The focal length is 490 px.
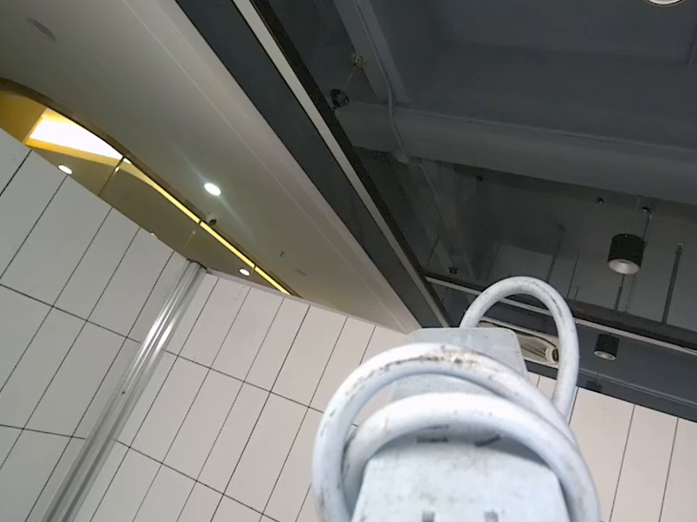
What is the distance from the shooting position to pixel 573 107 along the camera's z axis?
7.175ft

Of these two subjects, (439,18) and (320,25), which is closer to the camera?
(439,18)

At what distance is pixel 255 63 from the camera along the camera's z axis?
2785 mm

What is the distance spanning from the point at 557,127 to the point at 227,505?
79.86 inches

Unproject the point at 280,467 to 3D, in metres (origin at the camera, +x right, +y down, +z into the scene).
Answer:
(-0.099, 0.306, 0.797)

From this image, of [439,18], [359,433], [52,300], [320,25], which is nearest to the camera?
[359,433]

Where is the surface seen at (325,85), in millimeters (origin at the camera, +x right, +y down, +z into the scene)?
(-87, -861, 2755)

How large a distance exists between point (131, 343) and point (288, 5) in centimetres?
236.8

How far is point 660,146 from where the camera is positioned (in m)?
1.884

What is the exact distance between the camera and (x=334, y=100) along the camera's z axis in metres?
2.671

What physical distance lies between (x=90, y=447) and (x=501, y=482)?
0.982 metres

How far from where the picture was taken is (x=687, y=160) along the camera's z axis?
1.816m

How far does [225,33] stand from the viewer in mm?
2614

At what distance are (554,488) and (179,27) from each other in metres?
2.675

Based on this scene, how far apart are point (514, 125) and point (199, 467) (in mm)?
2006

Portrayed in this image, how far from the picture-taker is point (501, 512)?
89 millimetres

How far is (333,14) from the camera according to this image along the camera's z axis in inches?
115.55

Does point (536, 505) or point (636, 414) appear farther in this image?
point (636, 414)

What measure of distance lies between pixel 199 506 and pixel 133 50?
245.3 cm

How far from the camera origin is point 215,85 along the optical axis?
8.898ft

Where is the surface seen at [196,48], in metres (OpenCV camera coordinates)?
(-0.656, -0.904, 2.536)

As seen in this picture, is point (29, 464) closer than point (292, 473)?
No

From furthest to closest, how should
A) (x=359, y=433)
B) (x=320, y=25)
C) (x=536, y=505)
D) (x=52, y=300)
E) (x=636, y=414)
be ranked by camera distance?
(x=320, y=25) → (x=52, y=300) → (x=636, y=414) → (x=359, y=433) → (x=536, y=505)
